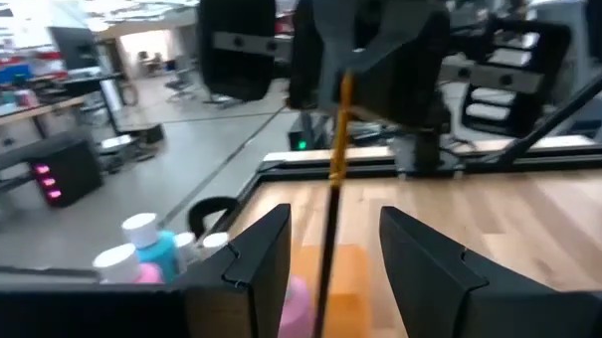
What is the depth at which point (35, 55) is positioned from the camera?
3.71m

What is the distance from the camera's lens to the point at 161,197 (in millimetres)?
2728

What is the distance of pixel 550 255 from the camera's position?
406mm

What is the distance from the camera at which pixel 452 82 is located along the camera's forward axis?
6.38 inches

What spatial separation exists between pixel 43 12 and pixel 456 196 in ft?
16.04

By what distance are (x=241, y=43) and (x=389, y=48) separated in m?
0.09

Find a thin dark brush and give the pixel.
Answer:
(341, 137)

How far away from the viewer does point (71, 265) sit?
6.545ft

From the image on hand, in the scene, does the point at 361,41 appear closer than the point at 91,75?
Yes

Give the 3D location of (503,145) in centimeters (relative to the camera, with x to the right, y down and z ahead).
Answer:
(44.8, -5.2, 69.5)

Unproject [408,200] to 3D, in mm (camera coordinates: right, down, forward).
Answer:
(196, 57, 582)

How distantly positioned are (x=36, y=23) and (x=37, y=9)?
15.2 centimetres

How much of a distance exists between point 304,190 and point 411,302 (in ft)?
1.96

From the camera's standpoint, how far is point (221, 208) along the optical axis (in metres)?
0.60

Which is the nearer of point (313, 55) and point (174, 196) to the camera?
point (313, 55)

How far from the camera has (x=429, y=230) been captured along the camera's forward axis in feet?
0.28

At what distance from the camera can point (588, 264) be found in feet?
1.26

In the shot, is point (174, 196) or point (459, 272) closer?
point (459, 272)
